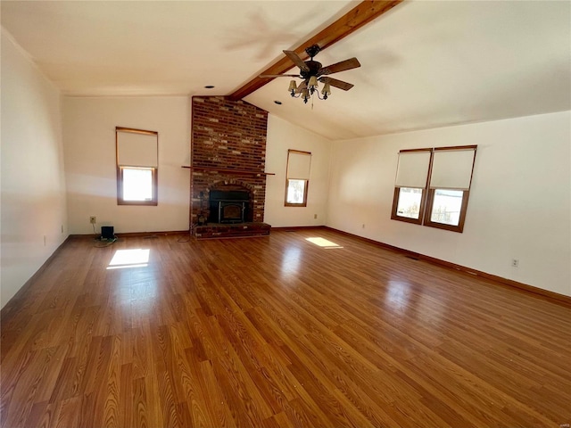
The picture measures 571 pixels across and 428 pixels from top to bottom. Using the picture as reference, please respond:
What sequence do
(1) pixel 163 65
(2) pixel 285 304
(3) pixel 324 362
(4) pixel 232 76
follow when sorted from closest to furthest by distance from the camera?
(3) pixel 324 362
(2) pixel 285 304
(1) pixel 163 65
(4) pixel 232 76

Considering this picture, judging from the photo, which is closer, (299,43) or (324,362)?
(324,362)

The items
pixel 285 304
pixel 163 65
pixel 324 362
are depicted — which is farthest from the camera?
pixel 163 65

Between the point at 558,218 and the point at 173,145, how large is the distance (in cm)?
664

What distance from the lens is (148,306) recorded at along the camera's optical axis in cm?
260

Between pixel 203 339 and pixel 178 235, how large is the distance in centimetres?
390

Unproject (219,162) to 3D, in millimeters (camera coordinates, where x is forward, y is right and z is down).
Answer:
(5973, -1537, -1202)

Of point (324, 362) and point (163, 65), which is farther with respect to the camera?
point (163, 65)

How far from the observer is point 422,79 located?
3377 millimetres

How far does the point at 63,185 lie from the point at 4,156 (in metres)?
2.62

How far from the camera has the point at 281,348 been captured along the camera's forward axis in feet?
6.91

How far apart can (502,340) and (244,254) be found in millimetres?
3568

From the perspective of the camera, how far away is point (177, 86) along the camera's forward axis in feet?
15.0

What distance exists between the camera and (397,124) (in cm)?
505

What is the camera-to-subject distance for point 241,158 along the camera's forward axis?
6191 millimetres

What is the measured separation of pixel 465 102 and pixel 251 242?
4384 millimetres

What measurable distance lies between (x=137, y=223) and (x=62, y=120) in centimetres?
221

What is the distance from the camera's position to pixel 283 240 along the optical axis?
5836 millimetres

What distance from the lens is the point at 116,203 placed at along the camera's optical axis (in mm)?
5141

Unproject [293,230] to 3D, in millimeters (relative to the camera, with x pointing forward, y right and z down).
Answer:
(7051, 235, 457)

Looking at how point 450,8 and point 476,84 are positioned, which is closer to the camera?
point 450,8

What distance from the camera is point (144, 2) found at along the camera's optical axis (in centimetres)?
204

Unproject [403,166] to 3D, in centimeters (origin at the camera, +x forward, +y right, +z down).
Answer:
(538, 250, -101)
